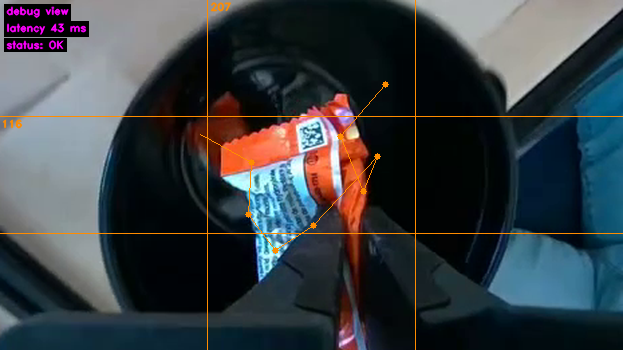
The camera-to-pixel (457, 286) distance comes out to 7cm.
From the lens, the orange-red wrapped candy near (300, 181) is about 11cm away.
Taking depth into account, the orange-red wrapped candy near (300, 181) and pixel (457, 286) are 5cm apart.
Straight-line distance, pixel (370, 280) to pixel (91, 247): 22cm.
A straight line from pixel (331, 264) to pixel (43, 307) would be 23cm long.
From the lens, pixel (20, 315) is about 23cm away.
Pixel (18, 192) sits 23cm from the camera.
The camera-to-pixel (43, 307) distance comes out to 24cm.
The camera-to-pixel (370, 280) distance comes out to 8cm.
